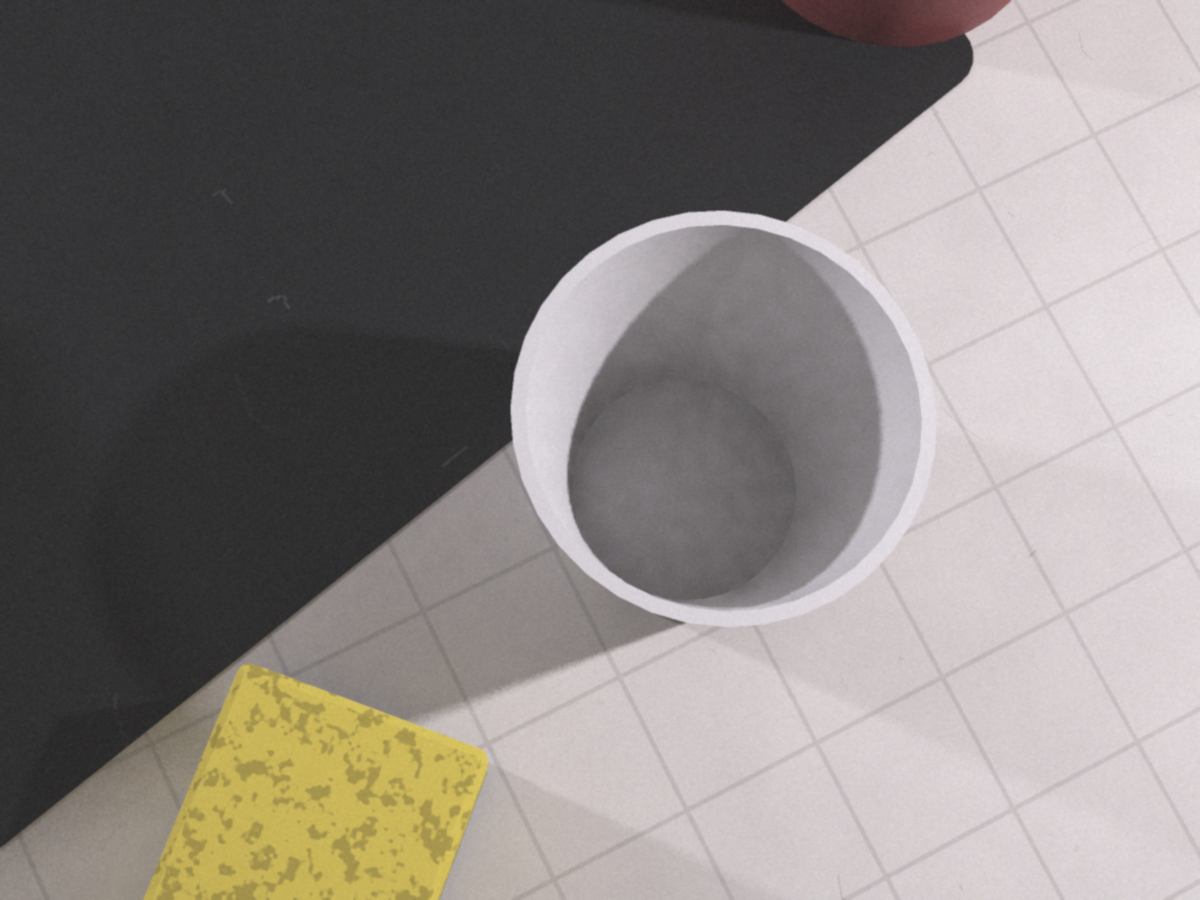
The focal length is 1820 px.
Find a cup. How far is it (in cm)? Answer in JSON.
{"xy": [723, 418], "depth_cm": 44.0}
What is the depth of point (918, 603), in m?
0.44
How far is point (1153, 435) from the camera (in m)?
0.45
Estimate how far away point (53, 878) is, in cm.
41.0
